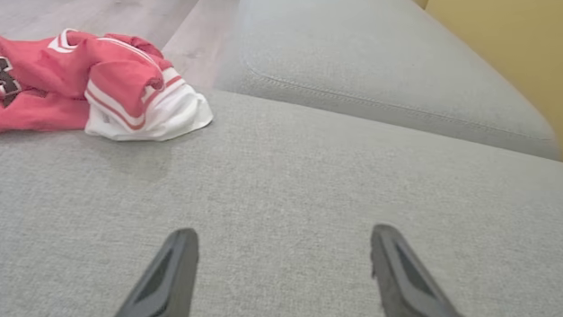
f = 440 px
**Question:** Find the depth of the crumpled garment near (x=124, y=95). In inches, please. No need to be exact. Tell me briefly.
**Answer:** The depth at the crumpled garment near (x=124, y=95) is 11 in.

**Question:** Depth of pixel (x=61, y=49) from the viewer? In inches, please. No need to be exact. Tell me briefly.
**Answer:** The camera sees pixel (x=61, y=49) at a depth of 14 in.

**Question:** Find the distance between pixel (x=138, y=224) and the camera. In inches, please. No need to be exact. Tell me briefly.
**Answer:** Pixel (x=138, y=224) is at a depth of 10 in.

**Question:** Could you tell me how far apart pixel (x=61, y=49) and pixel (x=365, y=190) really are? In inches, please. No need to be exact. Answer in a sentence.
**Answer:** The real-world distance between pixel (x=61, y=49) and pixel (x=365, y=190) is approximately 10 in.

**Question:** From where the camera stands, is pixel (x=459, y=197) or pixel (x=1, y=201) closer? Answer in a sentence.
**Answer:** Between pixel (x=1, y=201) and pixel (x=459, y=197), the nearer to the camera turns out to be pixel (x=1, y=201).

